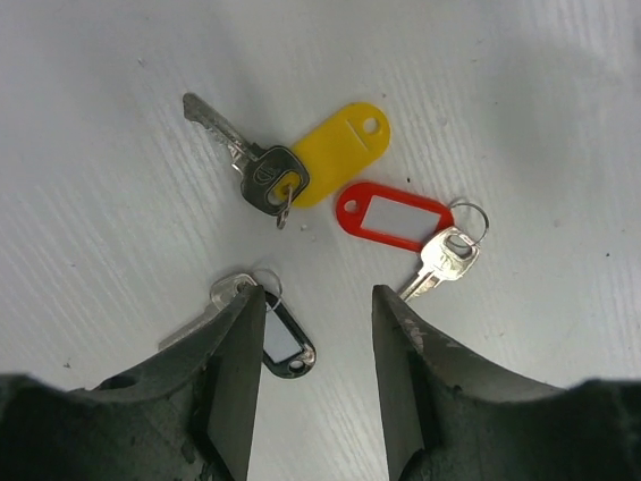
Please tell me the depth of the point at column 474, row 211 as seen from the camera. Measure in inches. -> 6.9 in
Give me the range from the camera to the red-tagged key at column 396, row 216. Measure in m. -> 0.172 m
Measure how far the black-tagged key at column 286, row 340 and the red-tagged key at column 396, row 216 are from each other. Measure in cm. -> 7.0 cm
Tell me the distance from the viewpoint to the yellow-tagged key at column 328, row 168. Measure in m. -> 0.164 m
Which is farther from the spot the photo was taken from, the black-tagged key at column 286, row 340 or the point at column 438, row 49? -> the black-tagged key at column 286, row 340
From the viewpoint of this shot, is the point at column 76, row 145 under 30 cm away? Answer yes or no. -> yes
